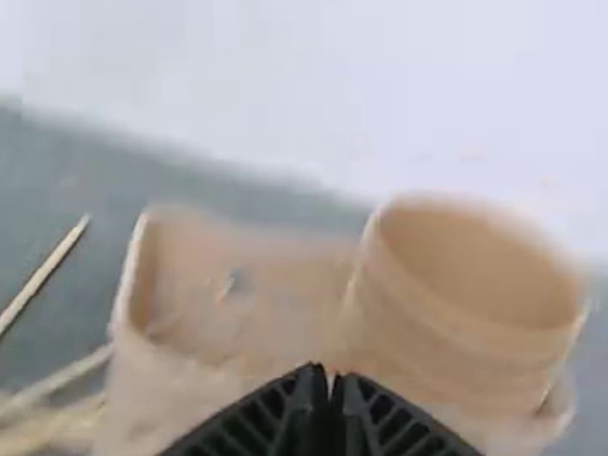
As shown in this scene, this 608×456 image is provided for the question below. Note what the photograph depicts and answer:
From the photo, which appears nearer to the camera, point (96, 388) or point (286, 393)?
point (286, 393)

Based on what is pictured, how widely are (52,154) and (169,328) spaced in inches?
11.43

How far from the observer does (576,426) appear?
0.47m

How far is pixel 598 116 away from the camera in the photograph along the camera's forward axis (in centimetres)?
60.3

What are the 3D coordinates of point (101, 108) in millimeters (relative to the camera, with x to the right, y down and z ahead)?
(-146, -87, 586)

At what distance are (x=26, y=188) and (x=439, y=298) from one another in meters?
0.32

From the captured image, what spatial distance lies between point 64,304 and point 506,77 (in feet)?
1.17

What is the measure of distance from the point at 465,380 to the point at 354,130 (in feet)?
1.33

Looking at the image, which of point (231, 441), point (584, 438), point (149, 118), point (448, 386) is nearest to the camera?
point (231, 441)

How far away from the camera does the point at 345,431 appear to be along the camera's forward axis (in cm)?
12.0

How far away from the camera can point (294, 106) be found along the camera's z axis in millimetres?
590

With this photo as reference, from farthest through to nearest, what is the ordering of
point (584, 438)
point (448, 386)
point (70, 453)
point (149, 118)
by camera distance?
point (149, 118) → point (584, 438) → point (70, 453) → point (448, 386)

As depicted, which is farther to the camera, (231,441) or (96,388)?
(96,388)

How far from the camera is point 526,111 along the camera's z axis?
599 mm

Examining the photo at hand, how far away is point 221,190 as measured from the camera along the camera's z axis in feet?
1.85

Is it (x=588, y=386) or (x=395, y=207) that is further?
(x=588, y=386)

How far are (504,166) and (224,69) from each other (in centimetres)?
23.8

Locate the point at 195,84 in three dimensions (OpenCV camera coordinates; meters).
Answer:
(-0.078, -0.105, 0.578)

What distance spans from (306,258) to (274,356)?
0.05 metres

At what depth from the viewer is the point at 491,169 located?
2.056 feet

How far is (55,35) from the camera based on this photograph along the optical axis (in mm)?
556

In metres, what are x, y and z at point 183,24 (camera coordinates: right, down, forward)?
(-0.083, -0.141, 0.554)

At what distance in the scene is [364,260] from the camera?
0.24m
